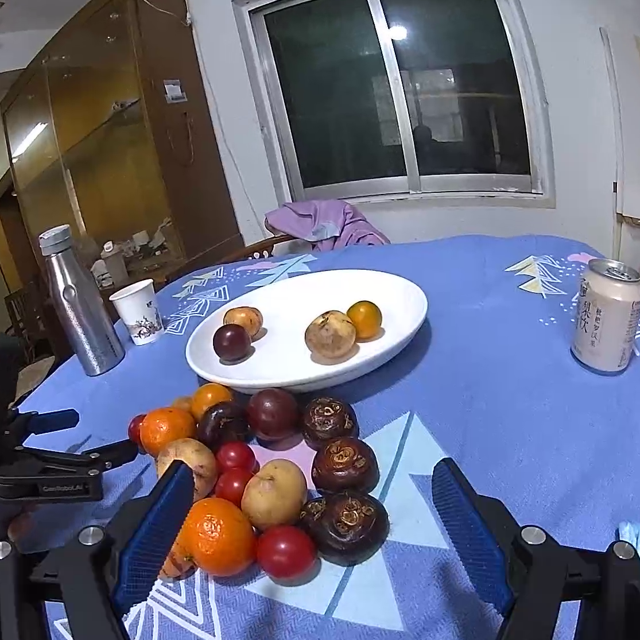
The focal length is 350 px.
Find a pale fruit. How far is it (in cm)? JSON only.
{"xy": [331, 334], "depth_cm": 30.9}
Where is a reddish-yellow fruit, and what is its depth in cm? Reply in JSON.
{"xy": [245, 321], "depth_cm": 38.7}
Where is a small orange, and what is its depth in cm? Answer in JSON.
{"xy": [364, 320], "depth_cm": 33.3}
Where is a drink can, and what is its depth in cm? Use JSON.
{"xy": [605, 317], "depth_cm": 21.6}
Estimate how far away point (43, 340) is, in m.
1.595
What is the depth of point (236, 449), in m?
0.237
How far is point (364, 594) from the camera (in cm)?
15.5
